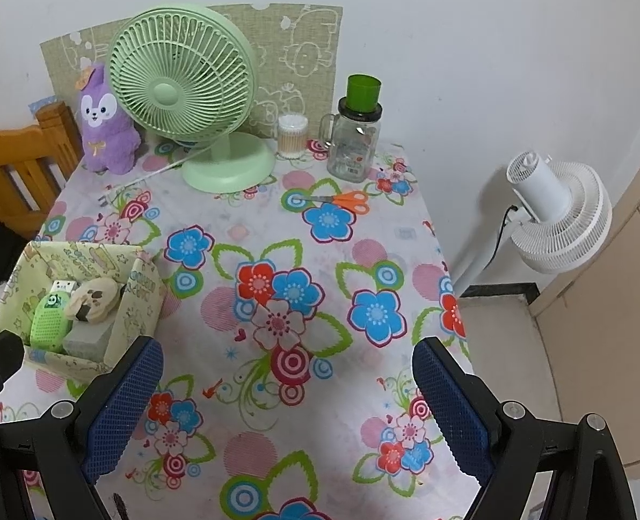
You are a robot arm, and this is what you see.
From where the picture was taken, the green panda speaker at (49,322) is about 0.317 meters away.
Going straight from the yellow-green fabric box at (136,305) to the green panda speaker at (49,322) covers 0.151 meters.
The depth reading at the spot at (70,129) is 0.516 meters.
